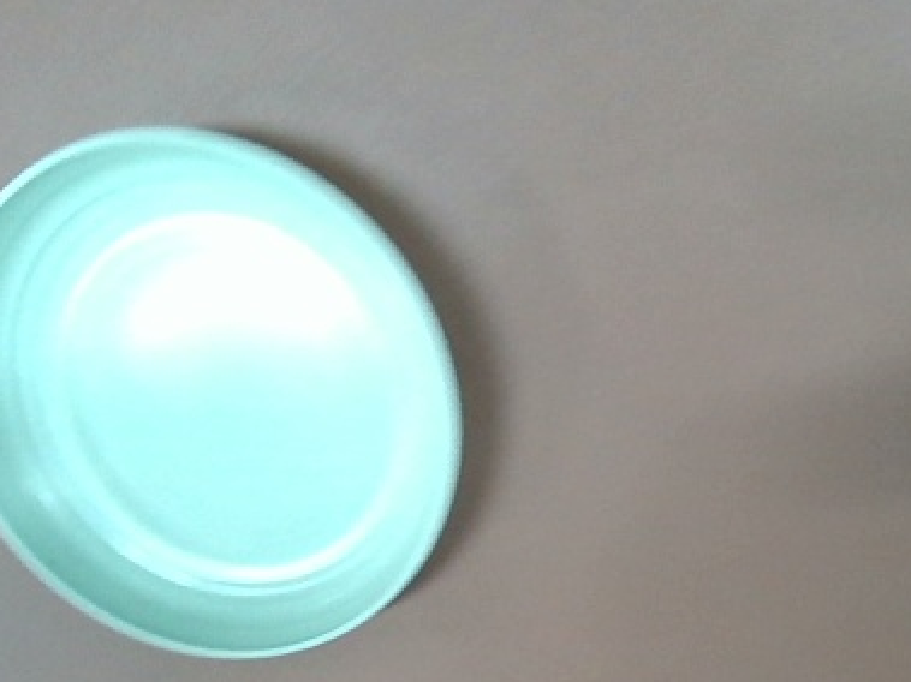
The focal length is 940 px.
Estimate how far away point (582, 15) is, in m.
0.307
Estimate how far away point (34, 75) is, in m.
0.334
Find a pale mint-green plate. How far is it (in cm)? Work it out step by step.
Position in the image: (198, 383)
Edge pixels: (2, 195), (400, 592)
Span in the image = sqrt((400 - 2)**2 + (592 - 195)**2) = 562 px
True span ~ 19.9 cm
Distance = focal length * true span / span in the image = 940 * 19.9 / 562 = 33.3 cm
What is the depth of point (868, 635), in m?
0.366
